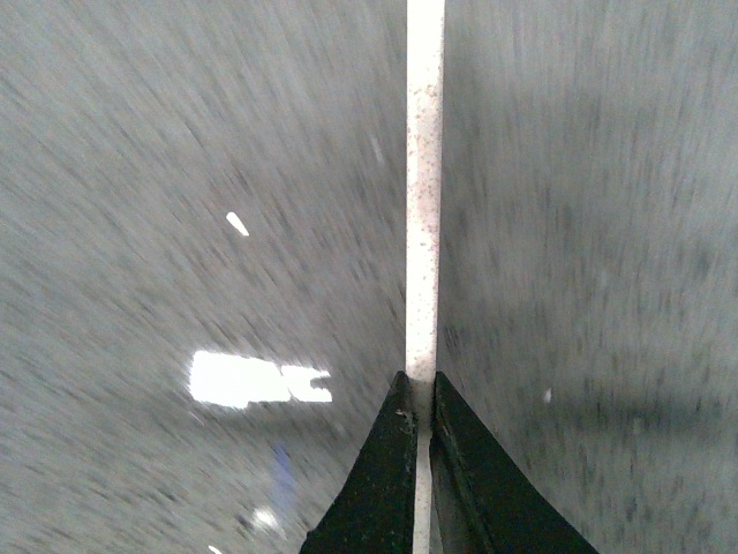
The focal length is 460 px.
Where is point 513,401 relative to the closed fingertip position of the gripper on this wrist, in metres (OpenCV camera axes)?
(0.041, 0.017, 0.053)

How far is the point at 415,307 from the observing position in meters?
0.092

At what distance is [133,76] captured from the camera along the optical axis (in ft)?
0.546

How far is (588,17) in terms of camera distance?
165mm

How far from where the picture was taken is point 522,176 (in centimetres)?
16.1

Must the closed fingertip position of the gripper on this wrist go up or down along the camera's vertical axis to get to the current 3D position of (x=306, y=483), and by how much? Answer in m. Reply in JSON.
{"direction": "down", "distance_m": 0.043}

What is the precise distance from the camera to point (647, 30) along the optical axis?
16.4 centimetres

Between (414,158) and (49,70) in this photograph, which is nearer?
(414,158)

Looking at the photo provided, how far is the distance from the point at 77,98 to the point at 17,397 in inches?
4.25

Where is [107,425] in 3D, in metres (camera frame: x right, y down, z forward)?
(-0.089, 0.048, 0.154)

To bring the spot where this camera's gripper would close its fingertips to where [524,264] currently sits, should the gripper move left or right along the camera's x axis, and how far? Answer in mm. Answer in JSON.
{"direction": "right", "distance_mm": 45}

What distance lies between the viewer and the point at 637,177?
0.160 m

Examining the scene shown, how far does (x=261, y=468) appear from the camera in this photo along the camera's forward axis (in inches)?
5.95

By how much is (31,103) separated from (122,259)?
0.068 m

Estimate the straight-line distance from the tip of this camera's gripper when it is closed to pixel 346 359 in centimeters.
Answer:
5.7

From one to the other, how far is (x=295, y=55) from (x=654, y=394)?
0.171 m

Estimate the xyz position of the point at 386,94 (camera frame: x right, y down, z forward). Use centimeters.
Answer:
(0.6, -6.7, 16.3)

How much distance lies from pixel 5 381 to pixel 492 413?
167 millimetres

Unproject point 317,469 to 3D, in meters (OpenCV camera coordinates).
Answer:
(-0.017, 0.061, 0.151)

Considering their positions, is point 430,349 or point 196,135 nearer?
point 430,349

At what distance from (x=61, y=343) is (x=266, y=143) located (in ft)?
0.327

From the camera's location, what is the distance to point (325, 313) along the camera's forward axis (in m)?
0.157

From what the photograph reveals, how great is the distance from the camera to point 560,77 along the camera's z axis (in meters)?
0.164

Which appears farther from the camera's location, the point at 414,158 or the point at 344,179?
the point at 344,179

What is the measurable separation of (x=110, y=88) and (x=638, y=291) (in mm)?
201
